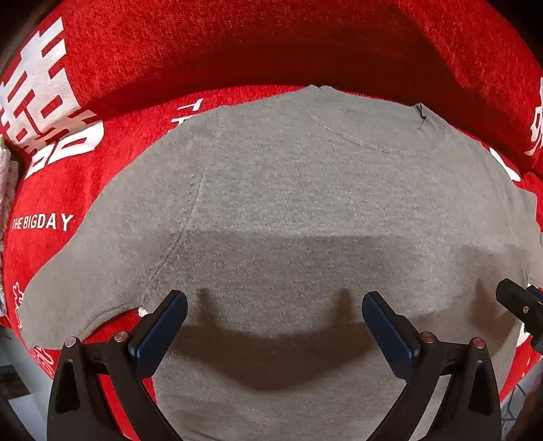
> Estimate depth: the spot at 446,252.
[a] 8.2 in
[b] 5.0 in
[b]
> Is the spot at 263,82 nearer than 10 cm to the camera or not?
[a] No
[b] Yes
[a]
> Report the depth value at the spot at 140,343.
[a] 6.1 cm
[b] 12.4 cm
[a]
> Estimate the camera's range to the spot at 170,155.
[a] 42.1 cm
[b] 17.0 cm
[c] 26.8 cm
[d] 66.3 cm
[b]
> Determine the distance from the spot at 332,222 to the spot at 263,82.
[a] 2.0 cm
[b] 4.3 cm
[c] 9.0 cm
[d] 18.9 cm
[d]
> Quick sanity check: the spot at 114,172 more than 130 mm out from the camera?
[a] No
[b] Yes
[b]
